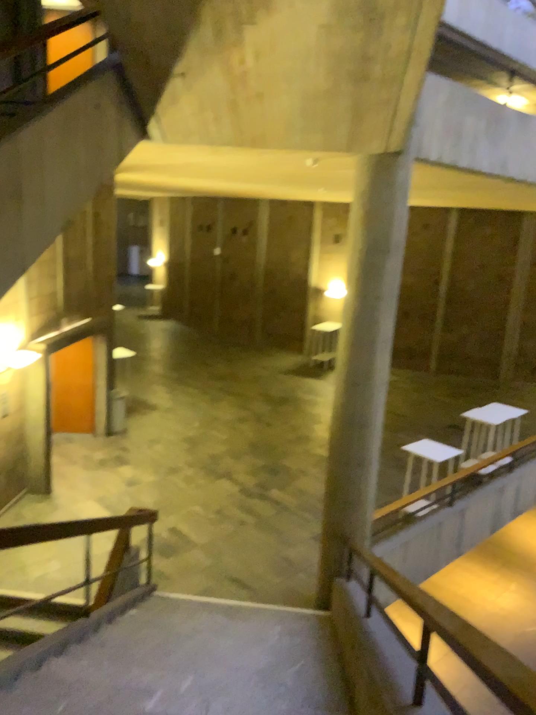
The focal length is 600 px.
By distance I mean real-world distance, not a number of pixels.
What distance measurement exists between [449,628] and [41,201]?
324 cm

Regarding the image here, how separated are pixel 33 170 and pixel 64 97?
2.25 ft

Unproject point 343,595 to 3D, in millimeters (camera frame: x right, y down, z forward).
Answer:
(563, 1806, 4410)

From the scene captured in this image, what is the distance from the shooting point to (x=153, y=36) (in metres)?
4.22

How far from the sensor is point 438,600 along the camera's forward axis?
2.10 m

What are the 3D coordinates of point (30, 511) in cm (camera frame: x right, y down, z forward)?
(-166, 113, 420)

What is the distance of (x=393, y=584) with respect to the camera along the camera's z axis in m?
2.62

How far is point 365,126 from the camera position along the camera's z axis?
4910 millimetres

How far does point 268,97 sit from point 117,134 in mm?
1241

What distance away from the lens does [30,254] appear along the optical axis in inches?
142

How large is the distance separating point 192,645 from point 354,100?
425 centimetres

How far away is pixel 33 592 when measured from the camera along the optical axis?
3789 millimetres

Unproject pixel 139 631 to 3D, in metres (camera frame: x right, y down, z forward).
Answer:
(-0.93, 2.05, 4.35)

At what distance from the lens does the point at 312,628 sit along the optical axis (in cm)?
490

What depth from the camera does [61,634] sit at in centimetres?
388

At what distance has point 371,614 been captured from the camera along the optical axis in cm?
357
